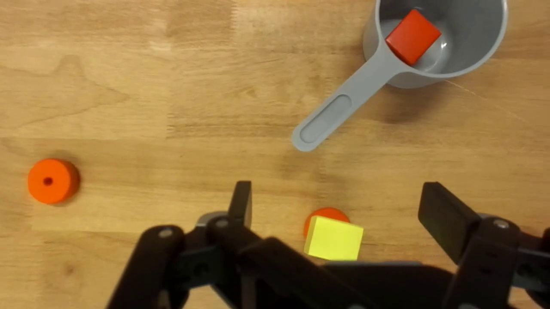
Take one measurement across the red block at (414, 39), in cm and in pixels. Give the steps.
True size ≈ 2.7 cm
Endpoints: (398, 25), (426, 50)
Apparent size = √((426 - 398)² + (50 - 25)²) = 38 px
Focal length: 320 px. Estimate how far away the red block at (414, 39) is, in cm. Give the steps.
Distance from the camera = focal length · true size / apparent size = 320 · 2.7 / 38 = 22.7 cm
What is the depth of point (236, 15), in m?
0.27
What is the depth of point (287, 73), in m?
0.26
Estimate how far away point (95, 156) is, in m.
0.26
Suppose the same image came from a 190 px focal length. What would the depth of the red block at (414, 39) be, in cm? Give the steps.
Distance from the camera = focal length · true size / apparent size = 190 · 2.7 / 38 = 13.5 cm
